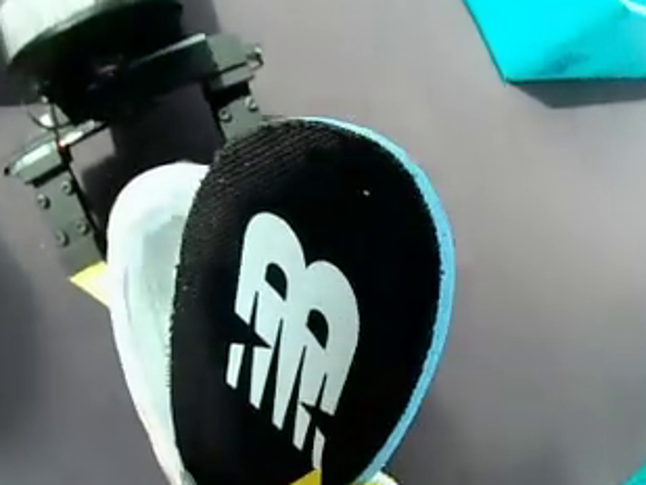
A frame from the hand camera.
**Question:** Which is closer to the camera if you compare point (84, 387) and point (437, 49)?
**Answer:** point (84, 387)

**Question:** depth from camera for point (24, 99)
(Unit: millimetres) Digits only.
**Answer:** 234

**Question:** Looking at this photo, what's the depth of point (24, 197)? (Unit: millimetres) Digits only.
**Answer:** 230

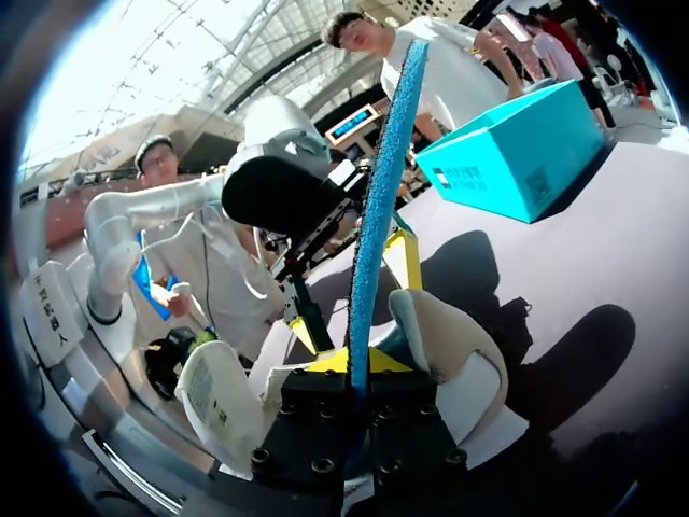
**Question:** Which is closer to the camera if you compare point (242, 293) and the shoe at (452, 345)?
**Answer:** shoe at (452, 345)

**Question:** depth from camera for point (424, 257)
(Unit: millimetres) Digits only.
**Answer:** 386

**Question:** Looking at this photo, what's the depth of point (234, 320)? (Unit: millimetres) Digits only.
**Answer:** 825

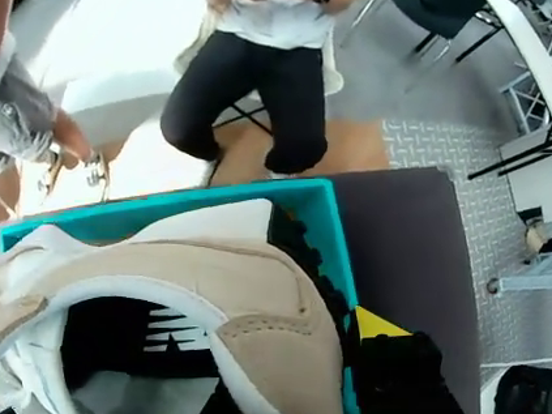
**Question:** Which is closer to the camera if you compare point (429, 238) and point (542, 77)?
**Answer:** point (429, 238)

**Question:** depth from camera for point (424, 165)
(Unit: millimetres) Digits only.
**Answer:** 1395

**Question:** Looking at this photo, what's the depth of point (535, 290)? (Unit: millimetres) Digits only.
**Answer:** 1356

